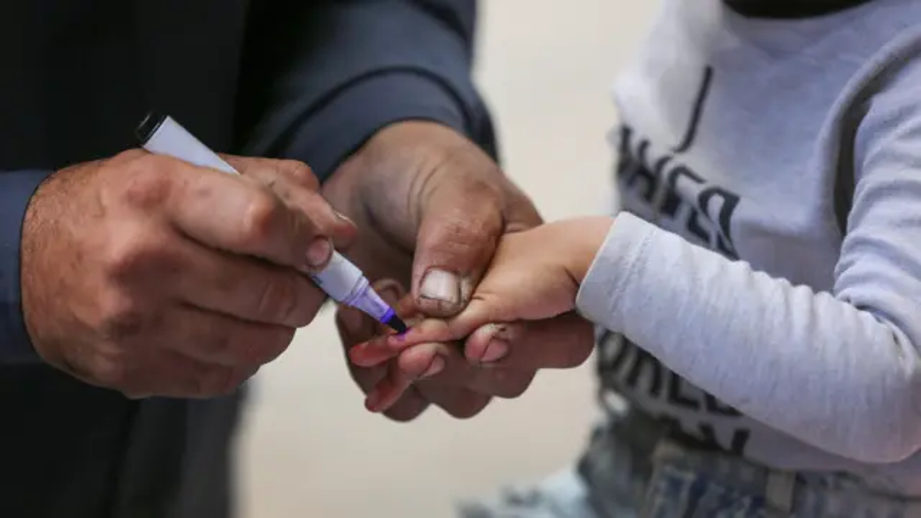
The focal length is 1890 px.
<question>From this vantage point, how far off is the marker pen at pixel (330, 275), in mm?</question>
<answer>653 millimeters</answer>
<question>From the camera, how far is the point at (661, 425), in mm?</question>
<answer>824 millimeters</answer>
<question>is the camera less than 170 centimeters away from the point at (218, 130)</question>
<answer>yep</answer>
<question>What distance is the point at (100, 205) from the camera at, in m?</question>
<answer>0.619 meters</answer>
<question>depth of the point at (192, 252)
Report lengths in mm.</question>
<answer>617 millimeters</answer>
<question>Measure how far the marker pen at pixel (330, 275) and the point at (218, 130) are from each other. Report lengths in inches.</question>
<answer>6.3 inches</answer>
